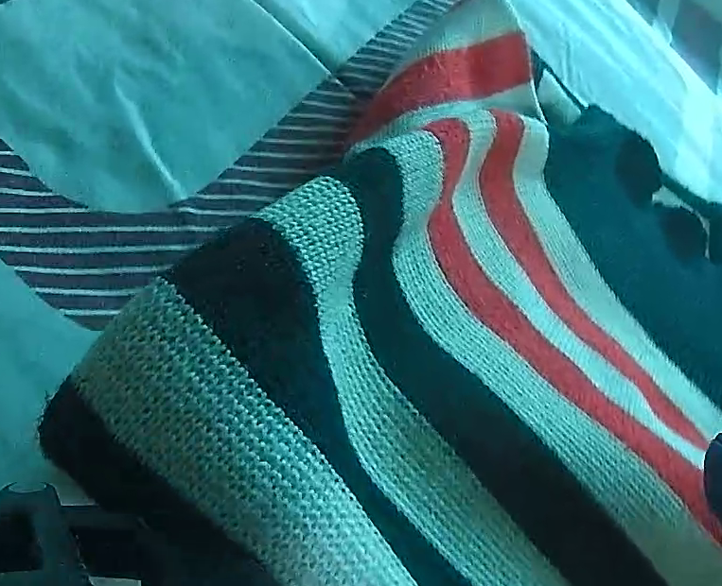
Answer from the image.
point (110, 115) distance to camera (cm):
17
measured depth of point (392, 13) (cm):
25
distance from camera to point (682, 15) (cm):
145
point (392, 13) to point (194, 243) straight line (cm):
13
point (149, 315) → point (110, 115) length (cm):
9
